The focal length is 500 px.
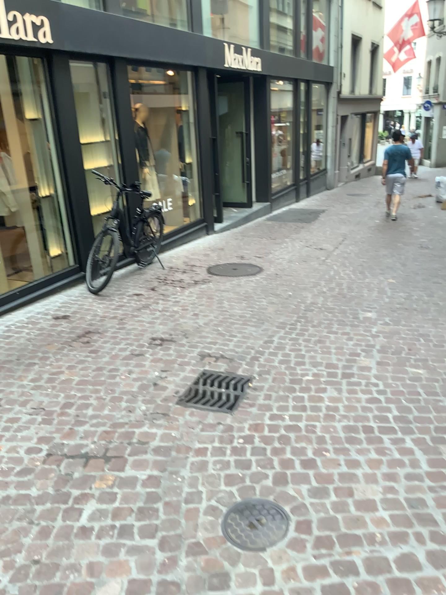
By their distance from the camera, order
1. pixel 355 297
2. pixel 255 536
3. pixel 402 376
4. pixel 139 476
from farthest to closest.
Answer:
1. pixel 355 297
2. pixel 402 376
3. pixel 139 476
4. pixel 255 536

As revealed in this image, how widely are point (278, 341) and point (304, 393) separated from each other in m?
0.85

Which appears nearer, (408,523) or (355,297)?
(408,523)

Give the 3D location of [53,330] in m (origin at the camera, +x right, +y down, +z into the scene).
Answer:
(-1.47, 0.34, 4.30)

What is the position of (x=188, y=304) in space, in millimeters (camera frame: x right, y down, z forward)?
(-331, 132, 4840)

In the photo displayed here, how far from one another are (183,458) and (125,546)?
60cm

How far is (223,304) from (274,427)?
2.15m

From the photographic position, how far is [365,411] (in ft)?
9.45

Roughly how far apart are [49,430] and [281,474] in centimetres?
136

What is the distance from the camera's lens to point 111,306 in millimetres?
4852

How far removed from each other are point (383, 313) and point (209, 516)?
2.83 m

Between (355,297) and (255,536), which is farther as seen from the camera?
(355,297)

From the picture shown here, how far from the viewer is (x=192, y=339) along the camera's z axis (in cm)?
405

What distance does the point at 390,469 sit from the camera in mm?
2373

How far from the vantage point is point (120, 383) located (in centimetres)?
335

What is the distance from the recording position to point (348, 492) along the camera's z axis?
2232 millimetres

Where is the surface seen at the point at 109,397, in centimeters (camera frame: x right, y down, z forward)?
(-72, 68, 317)

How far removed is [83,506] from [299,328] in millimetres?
2442

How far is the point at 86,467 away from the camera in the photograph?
250cm

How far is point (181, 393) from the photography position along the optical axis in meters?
3.23

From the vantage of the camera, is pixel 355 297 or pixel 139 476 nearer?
pixel 139 476

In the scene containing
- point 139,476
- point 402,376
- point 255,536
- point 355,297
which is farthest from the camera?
point 355,297

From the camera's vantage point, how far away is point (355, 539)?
1.97 m
